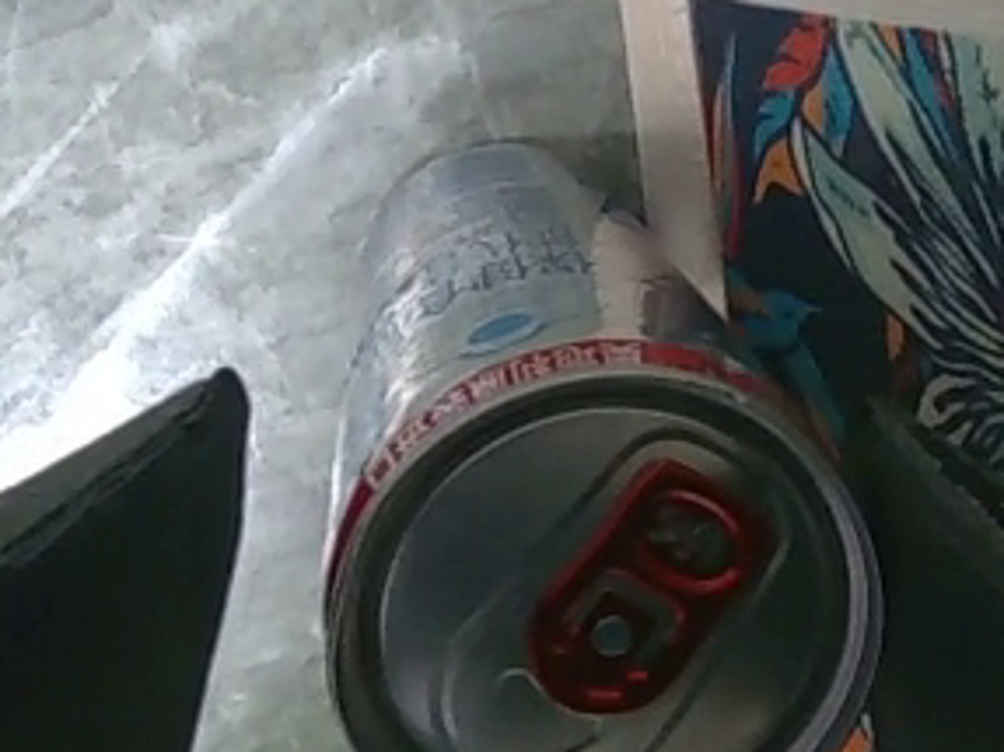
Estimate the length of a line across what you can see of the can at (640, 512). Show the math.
Actual size ~ 4.5 cm
Edge pixels: (337, 512), (858, 512)
Size in pixels = 858 - 337 = 521 px
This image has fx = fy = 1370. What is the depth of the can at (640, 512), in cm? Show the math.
Distance from the camera = focal length * actual size / size in pixels = 1370 * 4.5 / 521 = 11.8 cm
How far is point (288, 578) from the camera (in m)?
0.261
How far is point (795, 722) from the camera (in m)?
0.124
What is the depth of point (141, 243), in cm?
24.3
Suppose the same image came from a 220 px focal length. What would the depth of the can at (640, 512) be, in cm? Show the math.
Distance from the camera = focal length * actual size / size in pixels = 220 * 4.5 / 521 = 1.9 cm
